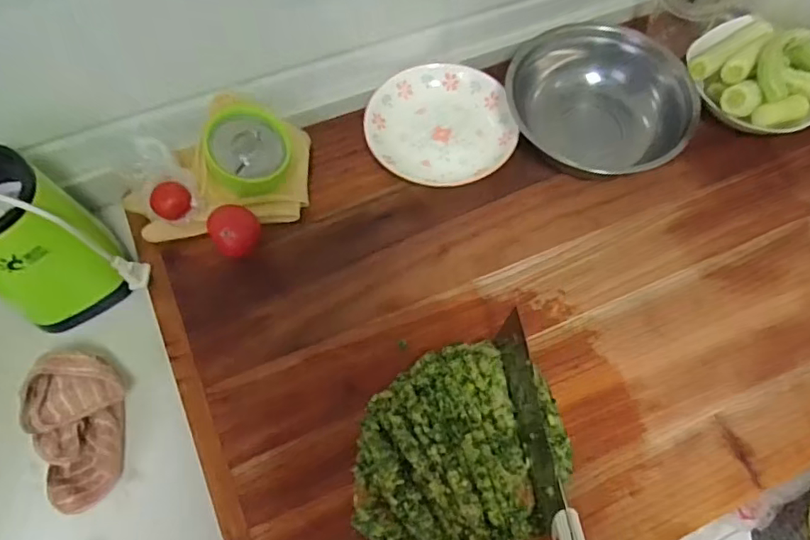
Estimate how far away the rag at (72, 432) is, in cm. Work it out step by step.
Endpoints: (70, 349), (70, 515)
True size ≈ 15.9 cm
Size in pixels = 515 − 349 = 166 px
Focal length ≈ 560 px
Depth = focal length × true size ÷ size in pixels = 560 × 15.9 ÷ 166 = 53.6 cm
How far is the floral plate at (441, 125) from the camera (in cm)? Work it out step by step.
Endpoints: (362, 125), (517, 125)
True size ≈ 18.6 cm
Size in pixels = 517 − 362 = 155 px
Depth = focal length × true size ÷ size in pixels = 560 × 18.6 ÷ 155 = 67.2 cm
